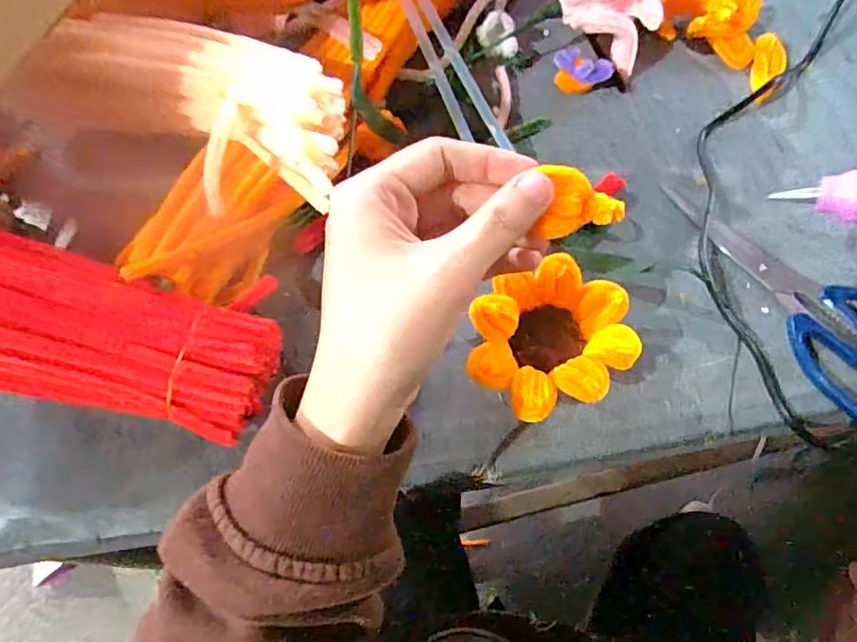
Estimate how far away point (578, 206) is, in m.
0.215
